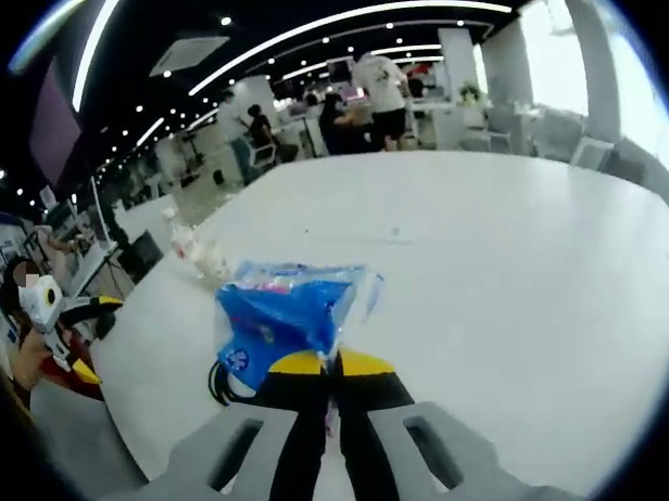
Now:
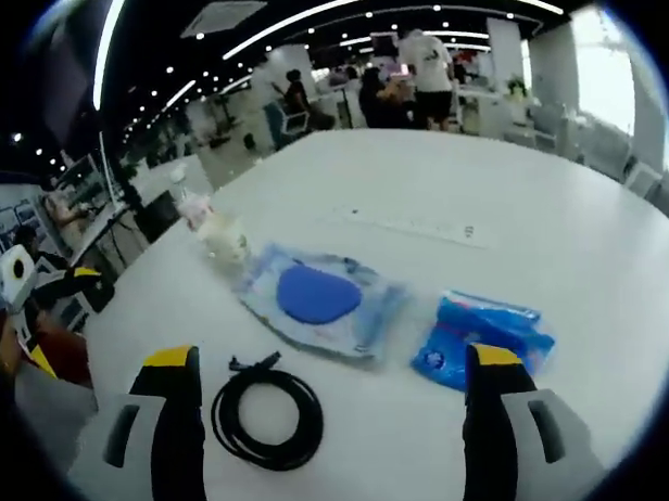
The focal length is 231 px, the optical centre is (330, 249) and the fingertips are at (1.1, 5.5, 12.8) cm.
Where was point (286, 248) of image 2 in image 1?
[257, 263]
